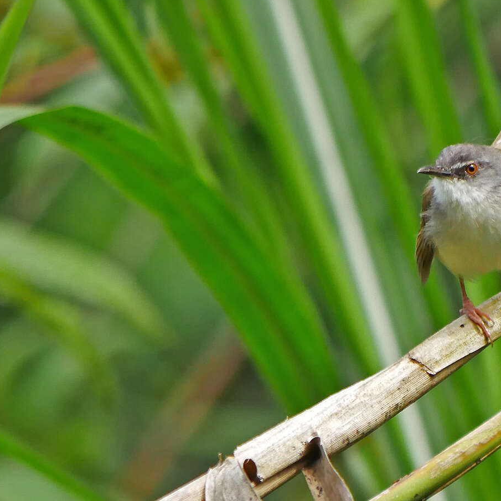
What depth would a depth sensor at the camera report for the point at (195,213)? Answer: From where the picture was taken, the point at (195,213) is about 35 cm away.
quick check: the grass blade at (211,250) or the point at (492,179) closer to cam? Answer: In the depth comparison of the grass blade at (211,250) and the point at (492,179), the closer one is the grass blade at (211,250).
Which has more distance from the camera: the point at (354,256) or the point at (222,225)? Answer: Comparing the point at (354,256) and the point at (222,225), the more distant object is the point at (354,256).
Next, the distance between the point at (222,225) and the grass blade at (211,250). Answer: Measured point to point, the point at (222,225) and the grass blade at (211,250) are 1 cm apart.
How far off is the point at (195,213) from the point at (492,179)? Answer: The direct distance between the point at (492,179) and the point at (195,213) works out to 15 cm.
